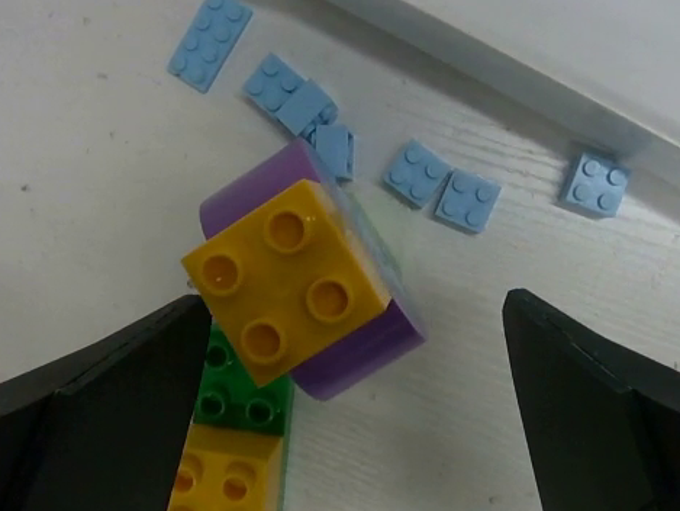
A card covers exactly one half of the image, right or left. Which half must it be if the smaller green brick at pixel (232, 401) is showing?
right
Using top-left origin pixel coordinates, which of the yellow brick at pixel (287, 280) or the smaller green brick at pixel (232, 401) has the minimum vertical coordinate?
the yellow brick
